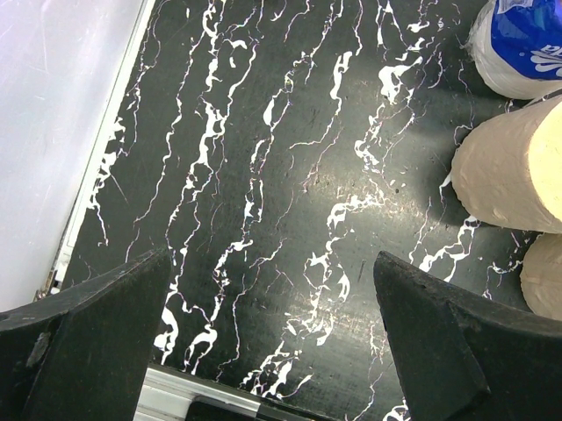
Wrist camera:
Query: Turning the camera which way, right or left, would succeed in moving the gripped tan roll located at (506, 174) toward the centre of the frame?
Result: right
Query: In the picture, is moving to the gripped tan roll from the centre a move towards or away from the left edge?
Result: away from
Query: Nudging the blue-and-white pack sideways with fingers on its right side in the camera's view: toward the gripper or away from the gripper?
Result: toward the gripper
